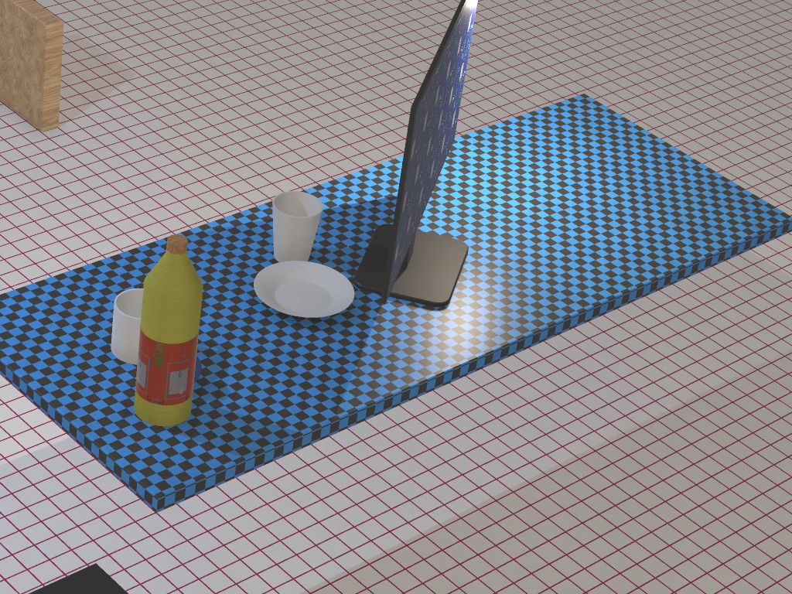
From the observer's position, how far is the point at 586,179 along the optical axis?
4.05m

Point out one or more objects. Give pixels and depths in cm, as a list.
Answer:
- cup (295, 225): 360.7 cm
- bottle (168, 337): 315.2 cm

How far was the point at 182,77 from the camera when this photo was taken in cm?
544.6

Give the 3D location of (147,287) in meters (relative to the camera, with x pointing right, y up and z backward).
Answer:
(-0.367, 0.014, -3.131)

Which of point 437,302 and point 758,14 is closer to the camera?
point 437,302

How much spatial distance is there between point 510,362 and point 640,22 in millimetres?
1833

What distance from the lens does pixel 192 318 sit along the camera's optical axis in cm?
315.1

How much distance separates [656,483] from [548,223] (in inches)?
27.06

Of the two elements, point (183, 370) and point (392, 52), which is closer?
point (183, 370)

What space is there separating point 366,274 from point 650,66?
2.40 metres

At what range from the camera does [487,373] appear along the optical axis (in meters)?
4.53

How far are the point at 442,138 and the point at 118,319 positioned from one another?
0.69 meters

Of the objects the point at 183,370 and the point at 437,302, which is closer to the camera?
the point at 183,370

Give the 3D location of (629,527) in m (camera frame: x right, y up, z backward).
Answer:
(0.459, -0.451, -4.158)

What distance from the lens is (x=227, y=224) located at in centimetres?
374.8

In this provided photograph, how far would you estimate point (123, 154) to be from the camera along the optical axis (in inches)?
200.30

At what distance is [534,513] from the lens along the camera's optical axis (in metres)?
4.15

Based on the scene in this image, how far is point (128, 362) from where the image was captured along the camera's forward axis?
3365 millimetres
